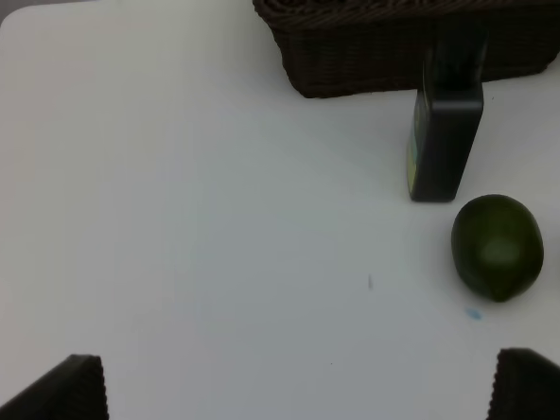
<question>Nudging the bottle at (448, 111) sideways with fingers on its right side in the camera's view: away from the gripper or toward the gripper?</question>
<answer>Toward the gripper</answer>
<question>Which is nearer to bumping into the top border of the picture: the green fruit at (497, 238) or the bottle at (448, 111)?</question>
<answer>The bottle</answer>
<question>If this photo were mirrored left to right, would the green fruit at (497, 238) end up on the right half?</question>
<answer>No</answer>
